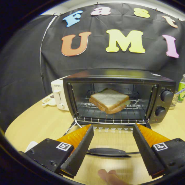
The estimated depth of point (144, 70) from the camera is 583 mm.
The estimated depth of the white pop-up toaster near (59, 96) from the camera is 374 mm.
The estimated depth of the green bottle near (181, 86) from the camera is 282 mm.
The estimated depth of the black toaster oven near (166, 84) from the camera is 161 mm.
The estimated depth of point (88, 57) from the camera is 696 mm.
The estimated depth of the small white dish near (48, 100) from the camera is 520 mm.
